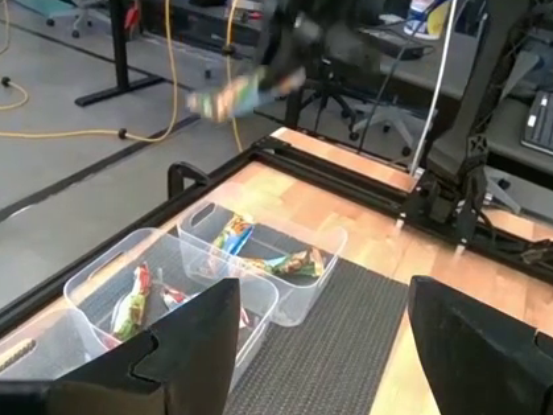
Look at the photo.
- Farther one, point 452,340 or point 27,332?
= point 27,332
- Depth comparison between point 471,276 and point 353,369: which is farther?
= point 471,276
- Between point 301,49 and point 190,303, which is at greater depth?
= point 301,49
- How far is point 182,107 from me, looking through this camera (inches)? Roughly is fine. Leave out the unit.
= 121
- Using depth, how far is point 182,107 from point 27,332 (inches)? Roughly is fine. Leave out the unit.
= 109
